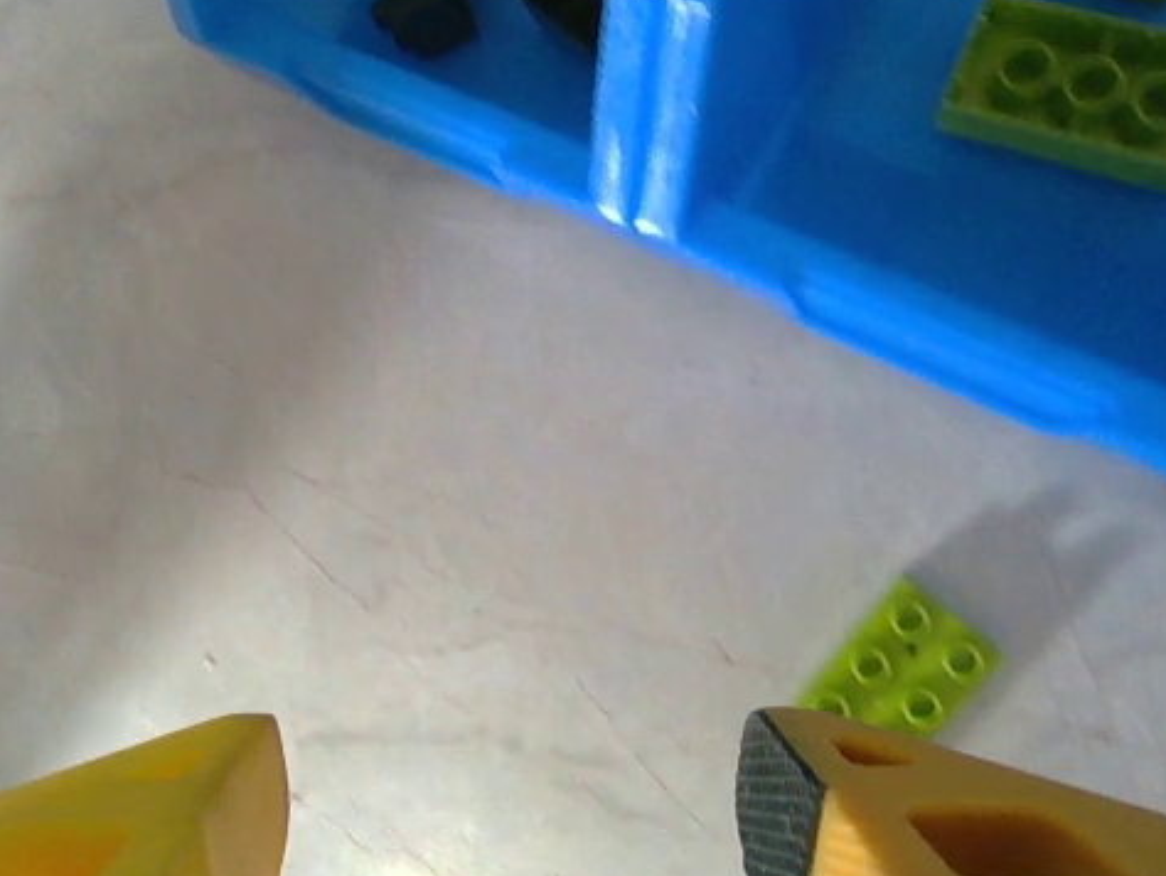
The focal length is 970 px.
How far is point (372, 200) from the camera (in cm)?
32.3
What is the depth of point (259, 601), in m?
0.33
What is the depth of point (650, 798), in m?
0.28
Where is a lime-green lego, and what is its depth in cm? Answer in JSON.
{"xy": [1135, 102], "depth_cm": 23.8}
